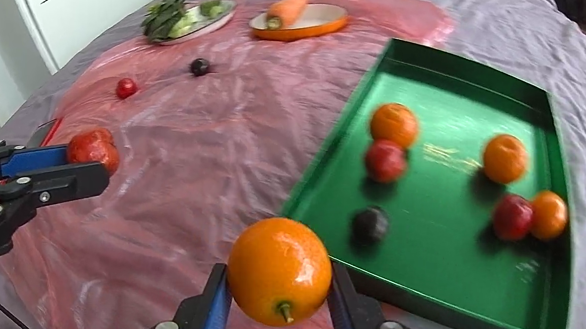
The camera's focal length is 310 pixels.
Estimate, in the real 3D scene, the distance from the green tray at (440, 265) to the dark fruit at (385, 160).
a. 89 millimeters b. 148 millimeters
a
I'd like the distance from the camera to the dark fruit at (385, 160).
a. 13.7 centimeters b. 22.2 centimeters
b
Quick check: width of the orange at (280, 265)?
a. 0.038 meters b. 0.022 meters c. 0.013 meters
a
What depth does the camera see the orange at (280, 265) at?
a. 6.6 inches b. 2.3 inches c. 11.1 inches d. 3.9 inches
d
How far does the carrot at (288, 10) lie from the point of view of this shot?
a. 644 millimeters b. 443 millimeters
b
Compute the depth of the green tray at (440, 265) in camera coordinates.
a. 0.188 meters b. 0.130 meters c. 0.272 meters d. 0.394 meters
a
